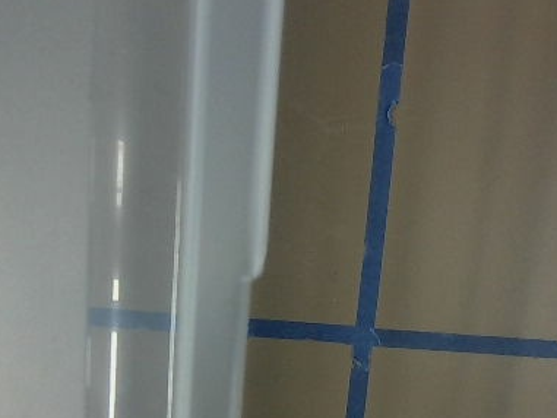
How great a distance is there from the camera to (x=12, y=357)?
35.1 centimetres

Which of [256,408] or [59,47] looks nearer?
[59,47]

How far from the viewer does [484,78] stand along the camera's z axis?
326 millimetres

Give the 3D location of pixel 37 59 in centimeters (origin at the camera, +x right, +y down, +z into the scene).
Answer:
(-11.1, -6.9, 32.7)

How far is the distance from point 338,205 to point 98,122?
0.12 m

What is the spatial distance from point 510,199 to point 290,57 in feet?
0.42

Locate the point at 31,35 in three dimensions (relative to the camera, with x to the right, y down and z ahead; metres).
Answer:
(-0.113, -0.079, 0.326)

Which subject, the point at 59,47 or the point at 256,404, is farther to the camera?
the point at 256,404

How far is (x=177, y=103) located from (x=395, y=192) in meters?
0.11

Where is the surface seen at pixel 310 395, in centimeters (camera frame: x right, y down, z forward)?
(1.7, 9.9, 35.4)

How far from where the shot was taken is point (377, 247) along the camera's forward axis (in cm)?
34.1

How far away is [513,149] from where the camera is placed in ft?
1.09

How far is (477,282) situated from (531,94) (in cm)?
9.7

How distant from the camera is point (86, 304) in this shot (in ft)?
1.14

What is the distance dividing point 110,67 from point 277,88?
7.8cm

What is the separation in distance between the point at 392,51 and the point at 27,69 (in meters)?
0.17

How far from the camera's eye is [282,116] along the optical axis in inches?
13.01

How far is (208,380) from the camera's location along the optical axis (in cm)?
15.3

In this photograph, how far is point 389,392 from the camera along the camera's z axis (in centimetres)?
35.3

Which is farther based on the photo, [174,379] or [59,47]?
[174,379]

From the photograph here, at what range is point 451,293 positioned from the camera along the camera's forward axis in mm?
344
